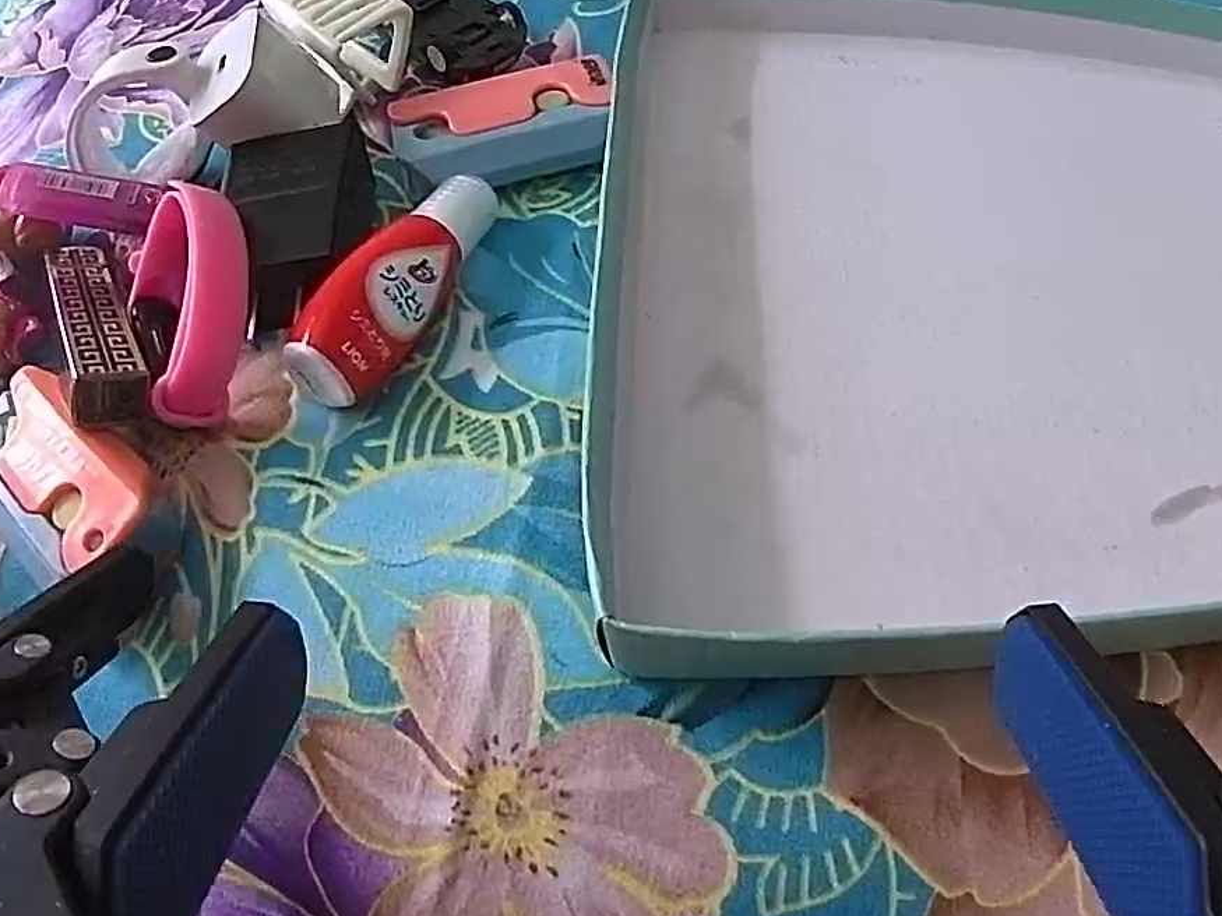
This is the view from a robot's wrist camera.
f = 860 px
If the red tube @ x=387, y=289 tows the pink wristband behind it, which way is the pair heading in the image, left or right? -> Right
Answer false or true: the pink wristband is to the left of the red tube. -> True
